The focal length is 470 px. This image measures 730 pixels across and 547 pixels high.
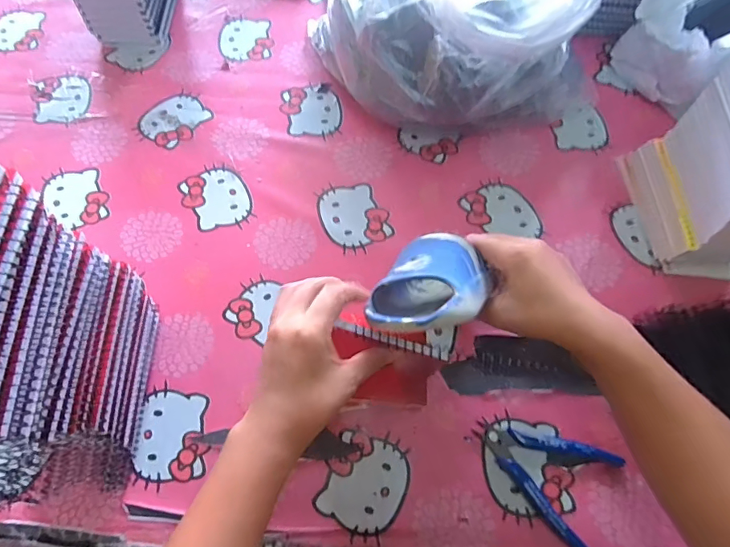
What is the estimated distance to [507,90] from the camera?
521 millimetres

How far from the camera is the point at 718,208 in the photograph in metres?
0.46

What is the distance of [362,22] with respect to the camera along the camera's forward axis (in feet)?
1.63

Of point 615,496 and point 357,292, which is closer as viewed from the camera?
point 357,292

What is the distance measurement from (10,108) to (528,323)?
0.65 meters

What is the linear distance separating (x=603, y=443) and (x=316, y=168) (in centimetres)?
39.6

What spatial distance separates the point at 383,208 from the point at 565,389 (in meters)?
0.26

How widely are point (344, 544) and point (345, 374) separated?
0.17m

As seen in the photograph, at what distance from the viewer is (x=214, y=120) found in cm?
56.2

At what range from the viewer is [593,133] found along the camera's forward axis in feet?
1.98

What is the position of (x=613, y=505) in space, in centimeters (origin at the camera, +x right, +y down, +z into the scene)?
(20.6, 19.7, 42.9)

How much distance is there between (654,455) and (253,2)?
69.6 centimetres

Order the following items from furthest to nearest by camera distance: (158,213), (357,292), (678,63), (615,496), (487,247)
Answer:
(678,63)
(158,213)
(615,496)
(487,247)
(357,292)

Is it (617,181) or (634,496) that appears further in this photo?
(617,181)

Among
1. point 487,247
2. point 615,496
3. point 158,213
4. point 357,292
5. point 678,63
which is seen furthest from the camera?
point 678,63

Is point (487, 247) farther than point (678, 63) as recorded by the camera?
No

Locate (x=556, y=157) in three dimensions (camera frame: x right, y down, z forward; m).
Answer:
(0.219, -0.136, 0.583)

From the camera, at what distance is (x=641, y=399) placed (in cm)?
35.9

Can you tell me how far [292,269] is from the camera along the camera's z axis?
490mm

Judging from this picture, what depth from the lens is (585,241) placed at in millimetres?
538

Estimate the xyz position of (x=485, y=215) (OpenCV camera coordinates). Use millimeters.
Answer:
(128, -65, 539)

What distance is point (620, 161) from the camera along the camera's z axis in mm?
581

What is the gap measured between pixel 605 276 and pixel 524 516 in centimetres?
25.2
